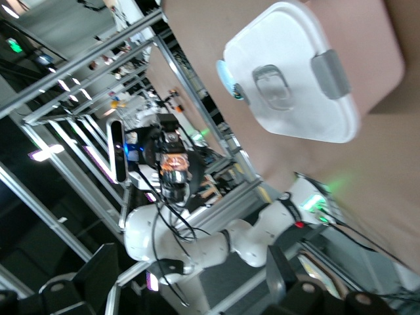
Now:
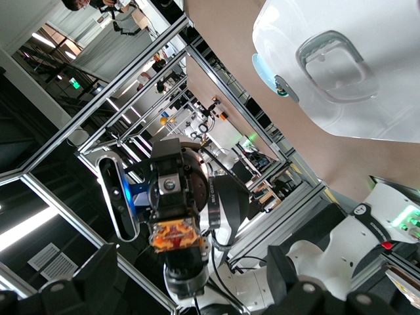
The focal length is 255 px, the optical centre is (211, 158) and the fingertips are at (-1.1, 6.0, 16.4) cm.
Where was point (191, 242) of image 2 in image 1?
[183, 168]
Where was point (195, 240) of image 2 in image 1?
[185, 167]
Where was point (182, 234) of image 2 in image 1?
[178, 163]
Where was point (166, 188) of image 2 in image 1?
[170, 139]
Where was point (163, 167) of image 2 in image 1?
[167, 127]
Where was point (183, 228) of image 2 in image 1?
[179, 159]
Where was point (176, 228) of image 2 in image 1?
[176, 159]
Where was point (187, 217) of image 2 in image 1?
[183, 153]
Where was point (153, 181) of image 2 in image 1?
[156, 137]
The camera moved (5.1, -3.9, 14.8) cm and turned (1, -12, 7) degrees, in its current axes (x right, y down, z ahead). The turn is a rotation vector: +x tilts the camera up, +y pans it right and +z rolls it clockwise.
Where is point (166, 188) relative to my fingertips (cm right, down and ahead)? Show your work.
Match in image 1: (170, 139)
Lens distortion: small
With the camera's turn undone = (170, 139) rotated by (-1, 12, -7) degrees = (222, 146)
Disparity in x = 222 − 166 = 56 px
Pixels from centre = 222 − 211 = 11 px
Depth = (focal length × move right − pixels from centre × move ahead) / disparity = (255 × 5.1 − 11 × 14.8) / 56 = (1300.5 − 162.8) / 56 = 1137.7 / 56 = 20.3 cm
Right of the camera = (x − centre x) × depth / focal length = (166 − 211) × 20.3 / 255 = -3.6 cm
Down from the camera = (y − centre y) × depth / focal length = (188 − 158) × 20.3 / 255 = 2.4 cm
Offset = (right, down, depth) − fingertips = (-3.6, 2.4, 20.3) − (-1.1, 6.0, 16.4) = (-2.5, -3.6, 3.9) cm
Would the fingertips close on that exact spot? no
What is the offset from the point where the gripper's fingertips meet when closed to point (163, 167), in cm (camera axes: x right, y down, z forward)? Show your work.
Match in image 1: (167, 127)
Lens distortion: small
With the camera's turn undone = (167, 127) rotated by (-1, 12, -7) degrees = (218, 134)
Disparity in x = 218 − 163 = 55 px
Pixels from centre = 218 − 211 = 7 px
Depth = (focal length × move right − pixels from centre × move ahead) / disparity = (255 × 5.1 − 7 × 14.8) / 55 = (1300.5 − 103.6) / 55 = 1196.9 / 55 = 21.8 cm
Right of the camera = (x − centre x) × depth / focal length = (163 − 211) × 21.8 / 255 = -4.1 cm
Down from the camera = (y − centre y) × depth / focal length = (167 − 158) × 21.8 / 255 = 0.8 cm
Offset = (right, down, depth) − fingertips = (-4.1, 0.8, 21.8) − (-1.1, 6.0, 16.4) = (-3.0, -5.2, 5.4) cm
Would the fingertips close on that exact spot? no
